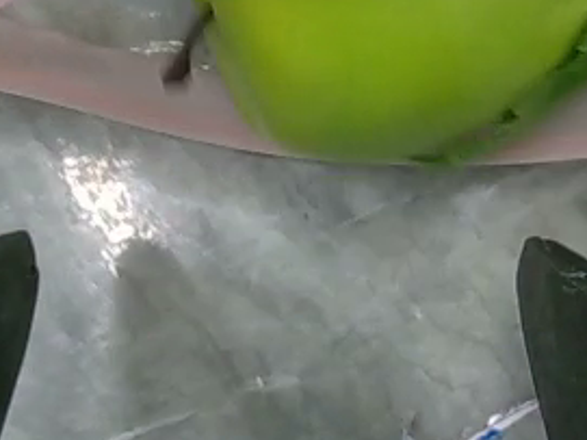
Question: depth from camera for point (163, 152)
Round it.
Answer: 18 cm

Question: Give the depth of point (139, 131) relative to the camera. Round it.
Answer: 19 cm

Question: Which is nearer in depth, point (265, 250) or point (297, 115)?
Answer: point (297, 115)

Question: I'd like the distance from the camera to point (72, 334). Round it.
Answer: 19 cm

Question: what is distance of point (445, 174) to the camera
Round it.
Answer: 18 cm

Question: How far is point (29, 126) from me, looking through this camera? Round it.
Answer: 19 cm

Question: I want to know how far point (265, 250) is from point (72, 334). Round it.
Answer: 5 cm

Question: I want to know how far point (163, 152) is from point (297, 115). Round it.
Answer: 5 cm

